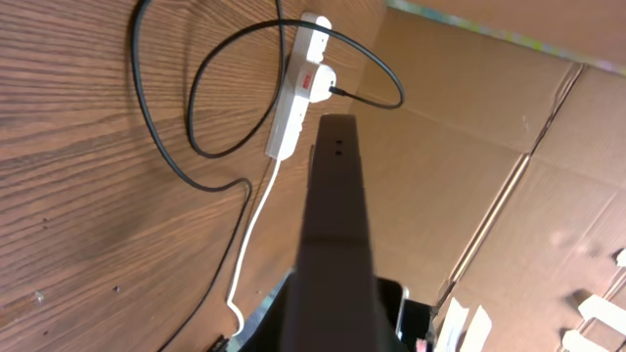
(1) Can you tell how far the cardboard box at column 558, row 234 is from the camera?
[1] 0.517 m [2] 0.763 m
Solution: 2
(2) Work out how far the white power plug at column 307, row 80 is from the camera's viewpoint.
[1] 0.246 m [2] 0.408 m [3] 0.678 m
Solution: 2
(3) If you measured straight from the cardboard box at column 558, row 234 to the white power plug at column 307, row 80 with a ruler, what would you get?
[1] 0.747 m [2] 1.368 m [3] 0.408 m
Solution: 1
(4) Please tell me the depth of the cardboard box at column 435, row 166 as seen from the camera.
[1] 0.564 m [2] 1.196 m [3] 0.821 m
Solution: 3
